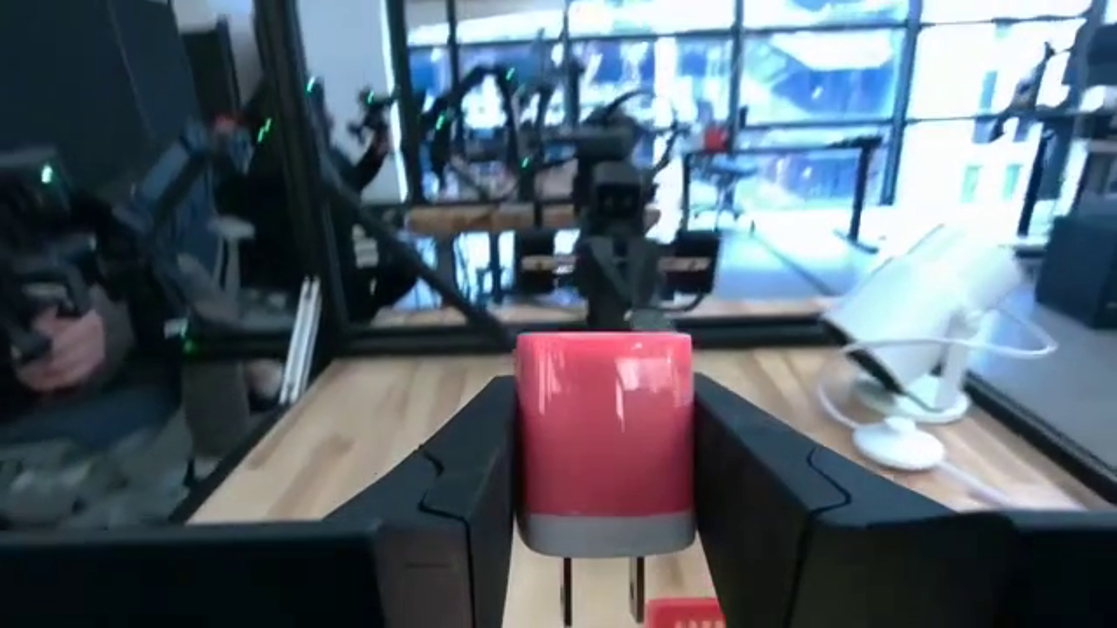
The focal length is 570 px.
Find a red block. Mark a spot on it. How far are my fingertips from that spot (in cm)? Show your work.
Where the fingertips would meet: at (610, 405), depth ~ 10.9 cm
Red block: at (603, 382), depth ~ 9.2 cm
Ahead = object depth - fingertip depth = 9.2 - 10.9 = -1.7 cm
Right of the fingertips ~ -0.3 cm
Down from the fingertips ~ -0.7 cm
Total distance = sqrt(ahead**2 + right**2 + down**2) = sqrt((-1.7)**2 + (-0.3)**2 + (-0.7)**2) = 1.9 cm
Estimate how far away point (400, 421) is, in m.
0.59
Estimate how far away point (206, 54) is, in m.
3.30
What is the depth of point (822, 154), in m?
4.04
